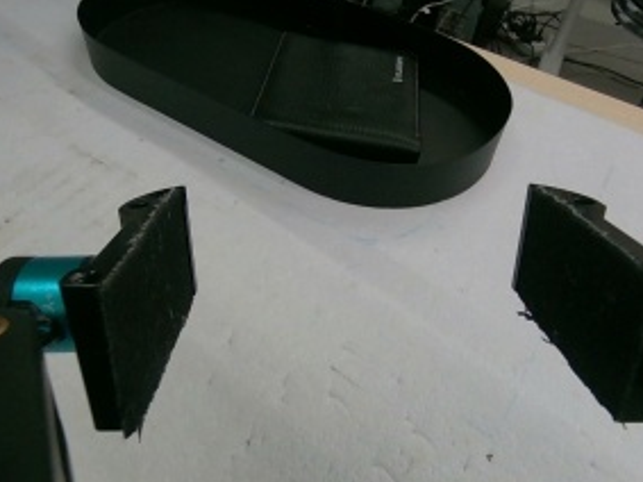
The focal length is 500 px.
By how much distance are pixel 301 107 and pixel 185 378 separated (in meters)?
0.168

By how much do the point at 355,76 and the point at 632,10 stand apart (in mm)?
782

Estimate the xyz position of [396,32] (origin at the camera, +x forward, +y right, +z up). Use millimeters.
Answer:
(347, 52, 146)

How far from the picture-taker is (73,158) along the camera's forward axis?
0.268m

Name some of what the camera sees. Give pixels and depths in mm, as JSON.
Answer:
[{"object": "dark flat wallet", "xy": [346, 85], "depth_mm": 308}]

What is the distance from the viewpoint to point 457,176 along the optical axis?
257 millimetres

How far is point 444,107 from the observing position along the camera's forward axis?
1.080ft

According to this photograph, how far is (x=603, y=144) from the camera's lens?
1.034 feet

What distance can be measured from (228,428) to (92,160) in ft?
0.561

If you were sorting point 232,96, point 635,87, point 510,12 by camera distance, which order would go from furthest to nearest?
1. point 510,12
2. point 635,87
3. point 232,96

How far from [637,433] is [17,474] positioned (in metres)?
0.213

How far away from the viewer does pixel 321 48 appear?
1.101 feet

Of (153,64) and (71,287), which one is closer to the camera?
(71,287)

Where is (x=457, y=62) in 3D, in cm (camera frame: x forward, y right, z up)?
(33.0, 9.0, 11.9)

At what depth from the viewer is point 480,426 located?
0.186 meters

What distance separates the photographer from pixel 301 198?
26.0 cm

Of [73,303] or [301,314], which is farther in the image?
[301,314]

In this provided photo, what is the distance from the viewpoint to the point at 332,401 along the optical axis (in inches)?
7.38
